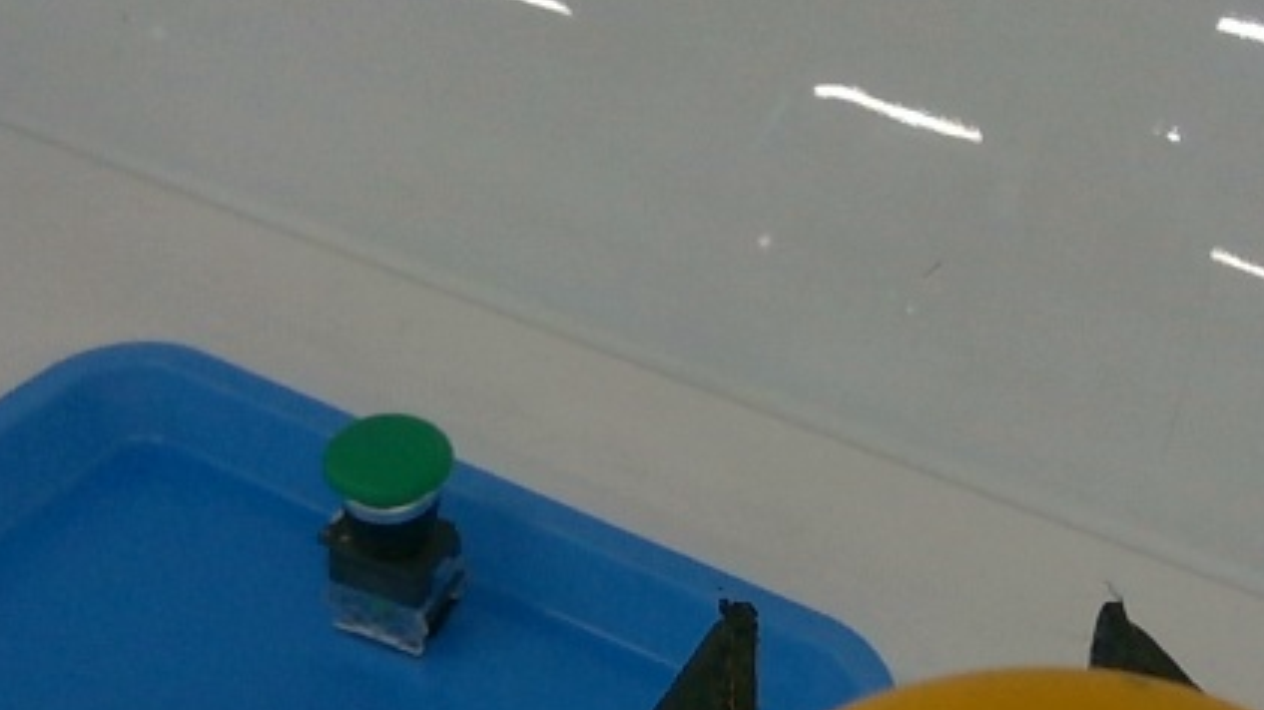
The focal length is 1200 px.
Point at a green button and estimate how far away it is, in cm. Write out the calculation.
Position in the image: (387, 459)
Endpoints: (324, 461), (450, 461)
Size in the image = 450 - 324 = 126 px
Actual size ≈ 3.6 cm
Distance from the camera = focal length * actual size / size in the image = 1200 * 3.6 / 126 = 34.3 cm
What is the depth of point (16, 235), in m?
0.537
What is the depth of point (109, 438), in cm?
43.4
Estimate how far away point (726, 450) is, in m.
0.505
